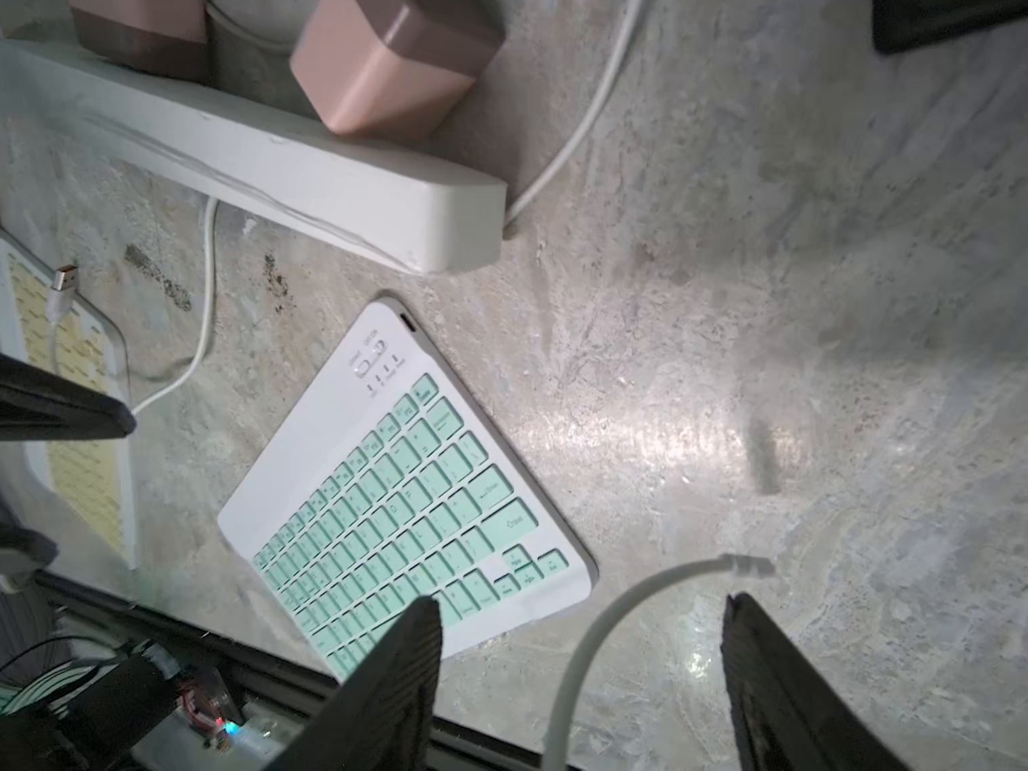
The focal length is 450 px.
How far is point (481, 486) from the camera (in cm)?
20.2
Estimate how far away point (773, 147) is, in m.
0.125
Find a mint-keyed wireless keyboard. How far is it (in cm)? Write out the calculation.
Pixel: (384, 505)
Edges: (299, 400), (479, 642)
Apparent size = √((479 - 299)² + (642 - 400)²) = 302 px
True size ≈ 15.2 cm
Distance from the camera = focal length × true size / apparent size = 450 × 15.2 / 302 = 22.6 cm
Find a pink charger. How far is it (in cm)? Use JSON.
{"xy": [398, 44], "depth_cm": 11.7}
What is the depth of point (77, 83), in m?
0.166
